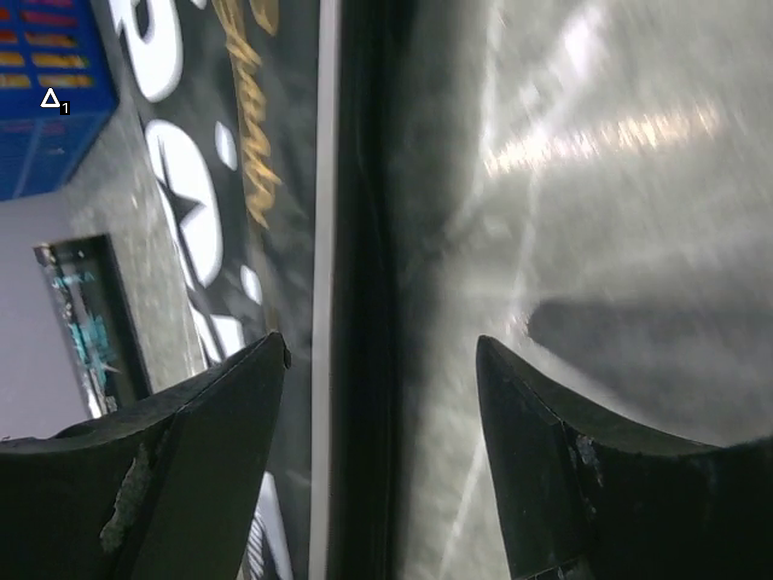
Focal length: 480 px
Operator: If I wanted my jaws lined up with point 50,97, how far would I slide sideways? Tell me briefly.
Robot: Probably 25.4 centimeters left.
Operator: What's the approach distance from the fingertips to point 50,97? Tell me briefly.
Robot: About 24.8 centimeters, forward only.
